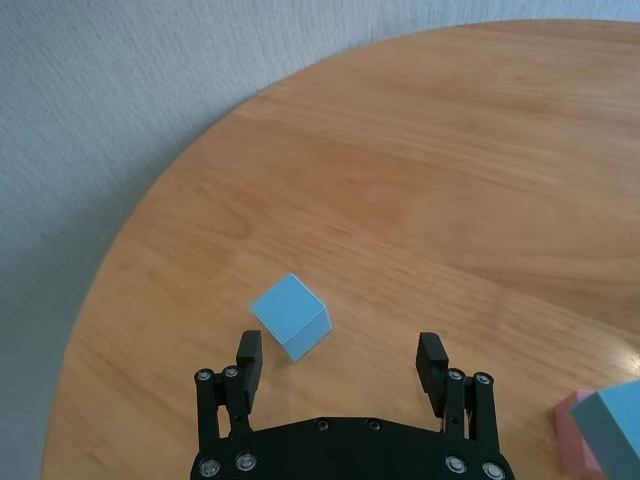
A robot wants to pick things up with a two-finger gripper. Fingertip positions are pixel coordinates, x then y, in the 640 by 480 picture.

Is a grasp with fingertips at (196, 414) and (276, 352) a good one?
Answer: No

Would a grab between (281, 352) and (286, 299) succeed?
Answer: No

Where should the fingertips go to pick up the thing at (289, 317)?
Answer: [[260, 355], [329, 295]]

